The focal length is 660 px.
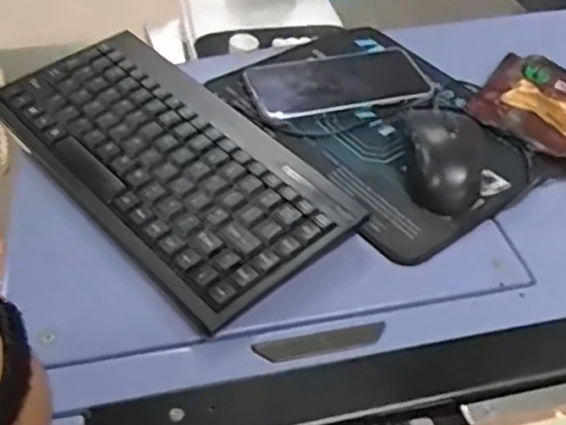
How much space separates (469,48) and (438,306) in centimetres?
35.5

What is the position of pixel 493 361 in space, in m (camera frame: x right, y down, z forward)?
(0.132, 0.094, 0.423)

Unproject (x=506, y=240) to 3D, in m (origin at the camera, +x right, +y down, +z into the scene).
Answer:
(0.163, 0.020, 0.493)

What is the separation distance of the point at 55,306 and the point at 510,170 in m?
0.364

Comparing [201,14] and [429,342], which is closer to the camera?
[429,342]

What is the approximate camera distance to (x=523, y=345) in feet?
1.424

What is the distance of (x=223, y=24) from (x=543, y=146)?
689mm

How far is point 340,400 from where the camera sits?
1.290 feet

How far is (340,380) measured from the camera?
404 millimetres

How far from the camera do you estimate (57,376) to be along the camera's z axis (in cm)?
38.0

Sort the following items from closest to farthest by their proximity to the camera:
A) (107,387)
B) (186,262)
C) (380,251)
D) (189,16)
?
1. (107,387)
2. (186,262)
3. (380,251)
4. (189,16)

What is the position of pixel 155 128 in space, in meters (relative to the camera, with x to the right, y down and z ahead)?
(-0.098, -0.065, 0.508)

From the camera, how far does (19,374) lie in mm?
169

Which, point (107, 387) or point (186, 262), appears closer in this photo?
point (107, 387)

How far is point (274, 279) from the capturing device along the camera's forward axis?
1.410ft

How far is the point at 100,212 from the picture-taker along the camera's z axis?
45.5cm

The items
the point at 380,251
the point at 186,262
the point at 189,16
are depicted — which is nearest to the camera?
the point at 186,262

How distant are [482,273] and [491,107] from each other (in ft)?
0.596

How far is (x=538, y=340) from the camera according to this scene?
1.437 ft

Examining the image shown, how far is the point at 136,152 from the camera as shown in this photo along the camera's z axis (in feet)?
1.608

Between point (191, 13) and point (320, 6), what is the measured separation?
22.0cm

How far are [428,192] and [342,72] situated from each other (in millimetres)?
152

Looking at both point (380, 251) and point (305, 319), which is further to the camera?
point (380, 251)
